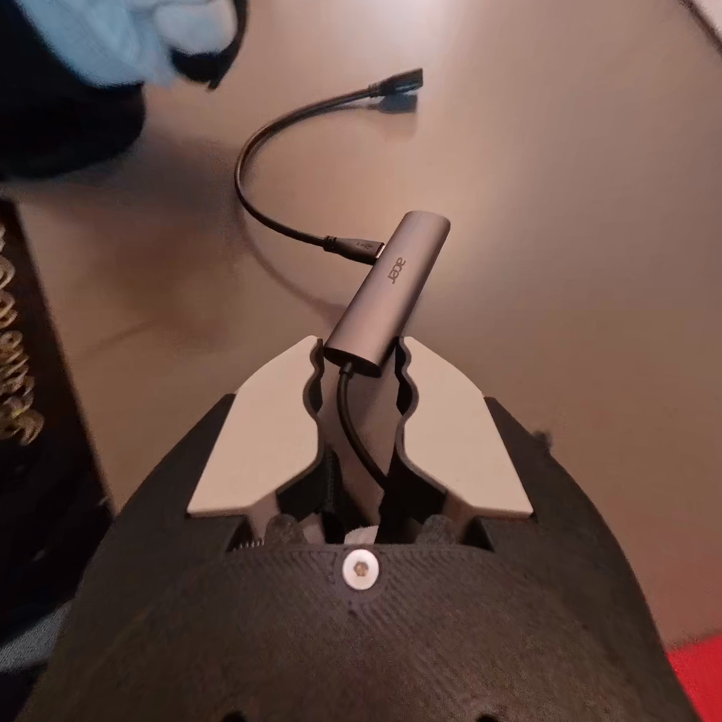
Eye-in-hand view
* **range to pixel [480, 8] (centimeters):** 25.5
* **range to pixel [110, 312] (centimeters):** 21.5
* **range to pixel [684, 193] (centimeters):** 23.1
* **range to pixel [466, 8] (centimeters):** 25.5
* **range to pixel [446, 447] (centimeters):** 7.7
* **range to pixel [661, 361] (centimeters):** 21.3
